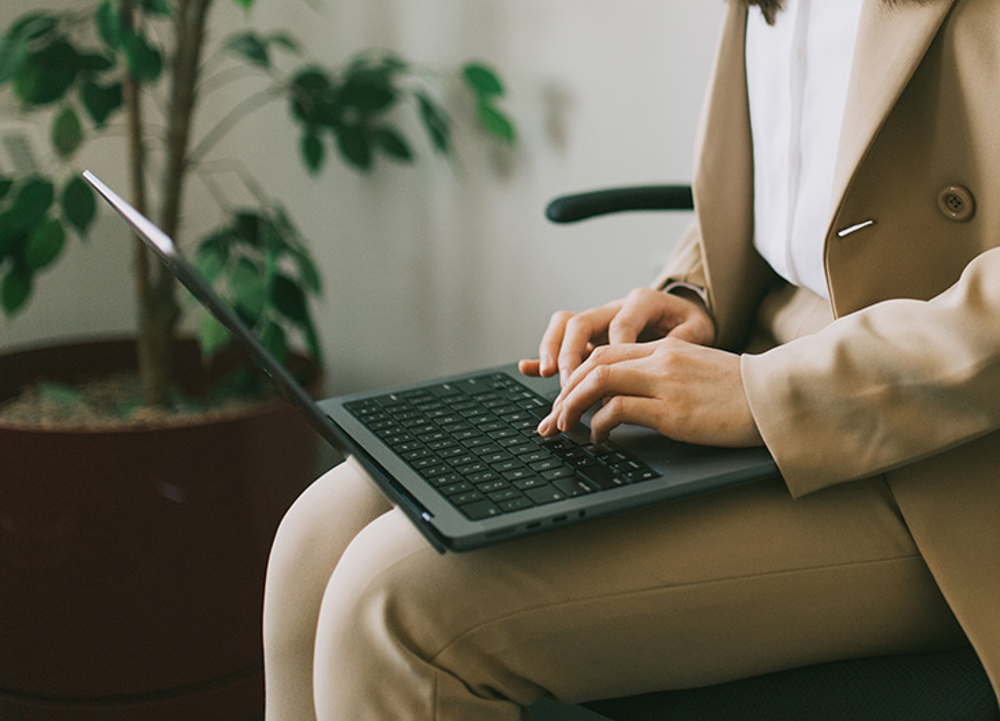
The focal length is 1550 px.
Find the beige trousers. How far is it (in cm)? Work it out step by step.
Position in the image: (581, 601)
Endpoints: (265, 623), (925, 574)
Size in the image = √((925 - 265)² + (623 - 574)²) = 662 px
Actual size ≈ 39.3 cm
Depth = focal length · actual size / size in the image = 1550 · 39.3 / 662 = 92.0 cm
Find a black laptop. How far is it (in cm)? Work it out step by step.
Position in the image: (482, 439)
Endpoints: (89, 182), (766, 477)
Size in the image = √((766 - 89)² + (477 - 182)²) = 738 px
Actual size ≈ 45.3 cm
Depth = focal length · actual size / size in the image = 1550 · 45.3 / 738 = 95.1 cm
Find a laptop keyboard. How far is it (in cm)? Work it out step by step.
Position in the image: (493, 447)
Endpoints: (345, 406), (656, 477)
Size in the image = √((656 - 345)² + (477 - 406)²) = 319 px
Actual size ≈ 20.4 cm
Depth = focal length · actual size / size in the image = 1550 · 20.4 / 319 = 99.1 cm
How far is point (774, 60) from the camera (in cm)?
113.8
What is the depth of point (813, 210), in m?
1.053
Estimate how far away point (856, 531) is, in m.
0.944
